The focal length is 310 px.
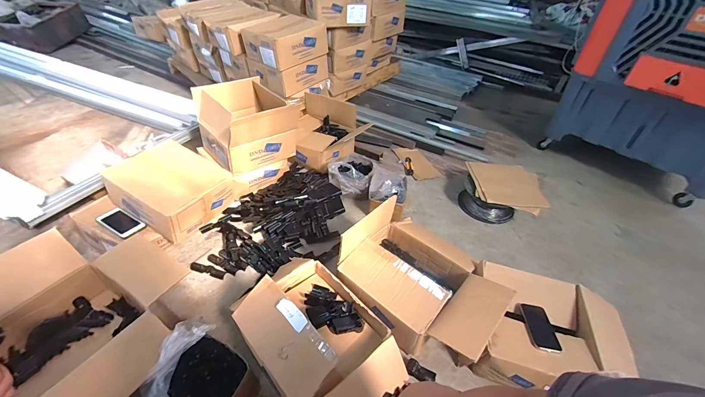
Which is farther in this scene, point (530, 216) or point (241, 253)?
point (530, 216)

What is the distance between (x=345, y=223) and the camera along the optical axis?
4.175 feet

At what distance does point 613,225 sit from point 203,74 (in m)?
2.34

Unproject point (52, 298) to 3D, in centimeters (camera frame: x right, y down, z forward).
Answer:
(-82.7, 27.6, 86.9)

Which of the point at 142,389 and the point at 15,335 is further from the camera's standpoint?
the point at 15,335

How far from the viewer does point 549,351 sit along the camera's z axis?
80.7 cm

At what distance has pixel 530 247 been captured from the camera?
1.24 metres

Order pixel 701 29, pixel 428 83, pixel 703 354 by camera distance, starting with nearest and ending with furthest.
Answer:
pixel 703 354 < pixel 701 29 < pixel 428 83

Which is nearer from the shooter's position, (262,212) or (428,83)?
(262,212)

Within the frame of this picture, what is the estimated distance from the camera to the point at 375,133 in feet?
5.74

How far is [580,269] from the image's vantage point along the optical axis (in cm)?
120.4

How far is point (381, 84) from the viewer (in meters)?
2.18

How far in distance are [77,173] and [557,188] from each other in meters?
2.12

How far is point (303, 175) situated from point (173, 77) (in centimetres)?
148.7

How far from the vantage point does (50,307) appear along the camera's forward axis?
86.7cm

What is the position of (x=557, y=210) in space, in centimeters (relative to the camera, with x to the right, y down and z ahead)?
(90.0, 5.4, 138.5)

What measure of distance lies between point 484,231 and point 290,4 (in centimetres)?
151.3

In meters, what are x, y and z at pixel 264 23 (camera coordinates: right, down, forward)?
(-0.438, -0.868, 1.562)

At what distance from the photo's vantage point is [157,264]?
0.90 meters

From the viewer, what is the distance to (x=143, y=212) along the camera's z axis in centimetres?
102.2

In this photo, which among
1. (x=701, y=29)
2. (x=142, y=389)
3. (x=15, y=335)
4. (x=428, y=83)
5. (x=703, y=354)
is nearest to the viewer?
(x=142, y=389)

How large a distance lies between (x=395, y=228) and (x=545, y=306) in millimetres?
496

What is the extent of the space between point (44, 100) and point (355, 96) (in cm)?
192.6
